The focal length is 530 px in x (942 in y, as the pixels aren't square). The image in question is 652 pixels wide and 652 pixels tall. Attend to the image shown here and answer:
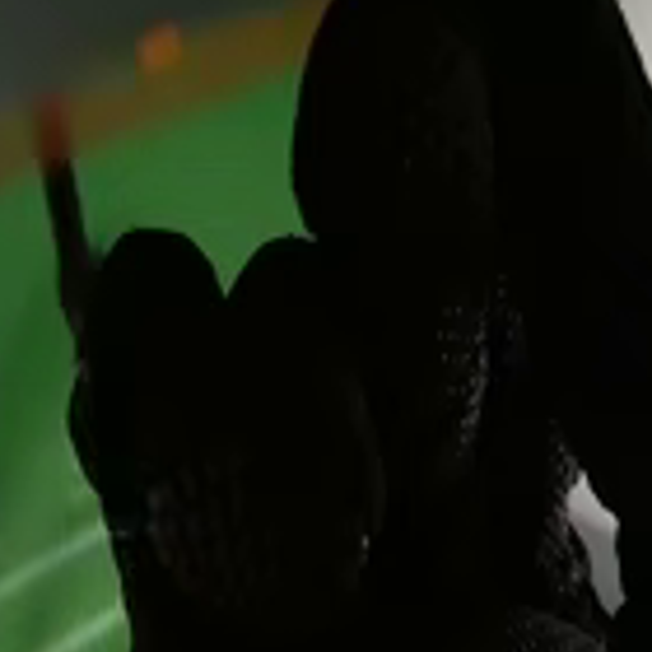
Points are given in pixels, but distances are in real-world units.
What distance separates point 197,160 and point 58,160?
2.922 feet

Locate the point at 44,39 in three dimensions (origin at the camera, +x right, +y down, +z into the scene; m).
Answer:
(-0.135, -0.078, 0.261)

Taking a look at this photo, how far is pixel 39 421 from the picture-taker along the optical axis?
1235 millimetres

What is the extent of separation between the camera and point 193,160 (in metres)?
1.268

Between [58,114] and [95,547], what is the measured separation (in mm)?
1076

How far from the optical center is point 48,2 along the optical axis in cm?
24.7

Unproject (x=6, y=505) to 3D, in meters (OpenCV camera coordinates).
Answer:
(-0.702, 0.222, 1.216)

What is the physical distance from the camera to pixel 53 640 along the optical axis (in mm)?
1243

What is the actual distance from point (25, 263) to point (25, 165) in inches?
37.72

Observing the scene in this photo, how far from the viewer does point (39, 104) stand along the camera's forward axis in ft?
0.986

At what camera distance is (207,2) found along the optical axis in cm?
29.6

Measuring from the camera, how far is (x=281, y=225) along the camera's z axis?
133.1 cm

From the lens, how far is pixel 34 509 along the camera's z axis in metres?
1.233

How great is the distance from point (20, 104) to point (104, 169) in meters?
0.985

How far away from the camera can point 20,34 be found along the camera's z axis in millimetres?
253

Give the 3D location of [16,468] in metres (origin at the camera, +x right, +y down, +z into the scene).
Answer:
(-0.686, 0.177, 1.222)

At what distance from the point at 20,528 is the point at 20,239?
0.363 m
